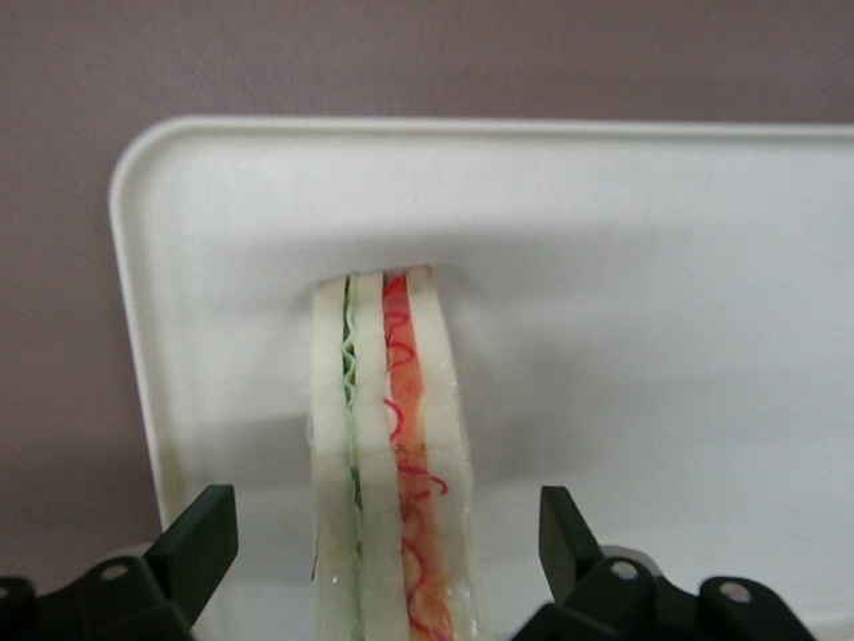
1. Need depth of the sandwich at x=390, y=454 from the camera. Report lengths in inches.
6.6 inches
2. Give me the side offset to the tray at x=667, y=294, measured from the fingertips. Report lengths in inches.
4.6 inches right
3. Estimate the distance from the camera to the tray at x=667, y=294. Report lengths in inches.
8.9 inches
4. how far should the hand go to the side and up or down to be in front of the sandwich at x=390, y=454
Report lengths in inches.
0.0 inches left, 0.4 inches up
5. Going by the picture from the wrist, should the gripper shift up or shift down to point at the tray at x=667, y=294?
up
